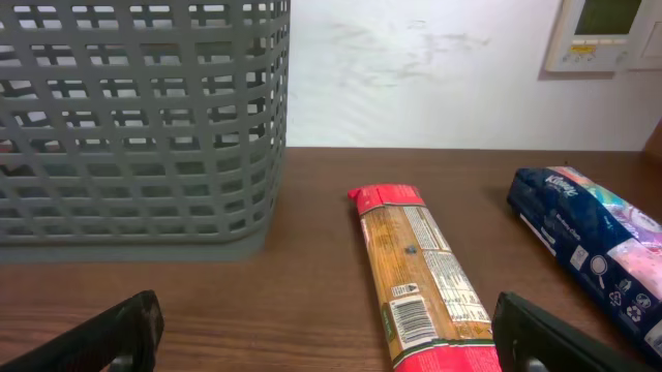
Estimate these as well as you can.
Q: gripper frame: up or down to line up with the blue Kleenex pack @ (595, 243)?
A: Down
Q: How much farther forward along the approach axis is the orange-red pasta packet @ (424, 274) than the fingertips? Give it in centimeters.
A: 16.6 centimeters
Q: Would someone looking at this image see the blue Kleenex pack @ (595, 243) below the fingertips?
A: No
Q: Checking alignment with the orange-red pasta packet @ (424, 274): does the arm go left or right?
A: Right
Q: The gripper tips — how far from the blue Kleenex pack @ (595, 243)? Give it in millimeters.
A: 331 millimeters
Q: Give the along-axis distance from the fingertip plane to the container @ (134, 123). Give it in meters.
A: 0.183 meters
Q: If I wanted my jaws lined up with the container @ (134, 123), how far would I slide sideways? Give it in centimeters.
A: Left 15.2 centimeters
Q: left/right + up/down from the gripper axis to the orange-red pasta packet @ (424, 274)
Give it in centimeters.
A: Right 8.4 centimeters, down 12.4 centimeters
